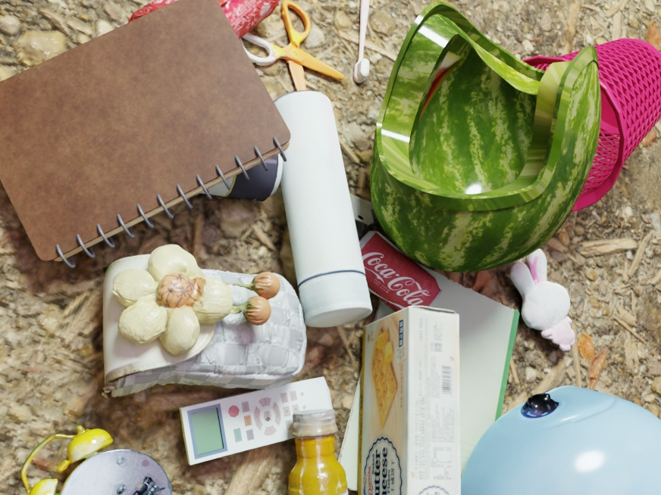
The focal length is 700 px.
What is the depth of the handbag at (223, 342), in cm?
58.8
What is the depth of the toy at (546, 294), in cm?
83.6
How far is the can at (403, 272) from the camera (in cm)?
71.5
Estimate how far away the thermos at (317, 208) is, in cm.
67.9
